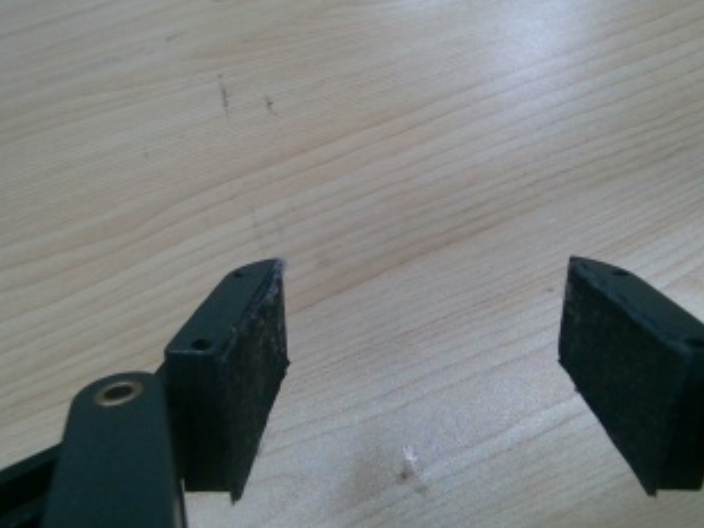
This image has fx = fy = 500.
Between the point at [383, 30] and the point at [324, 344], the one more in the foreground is the point at [324, 344].
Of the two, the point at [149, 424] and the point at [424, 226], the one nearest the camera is the point at [149, 424].
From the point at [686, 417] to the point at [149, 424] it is 73 millimetres.
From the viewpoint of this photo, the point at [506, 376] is 151 millimetres away.
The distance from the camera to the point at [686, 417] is 67 millimetres.
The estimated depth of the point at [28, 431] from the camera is 171 millimetres.
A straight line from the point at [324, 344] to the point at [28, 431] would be 104 millimetres long.
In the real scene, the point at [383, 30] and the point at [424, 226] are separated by 135 millimetres, point to point.
